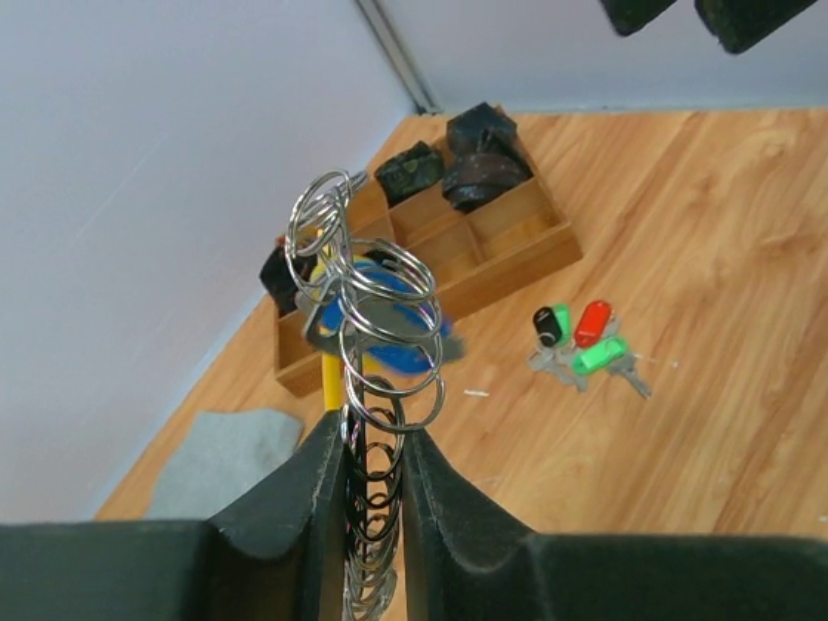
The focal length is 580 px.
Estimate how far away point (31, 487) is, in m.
0.713
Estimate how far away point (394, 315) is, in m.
0.125
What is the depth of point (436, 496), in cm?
9.3
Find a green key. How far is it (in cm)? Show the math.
Pixel: (608, 351)
Edge pixels: (572, 368), (625, 342)
Span in the image = sqrt((625 - 572)^2 + (368 - 342)^2) = 59 px
Actual span ≈ 4.8 cm
Distance = focal length * actual span / span in the image = 580 * 4.8 / 59 = 47.2 cm
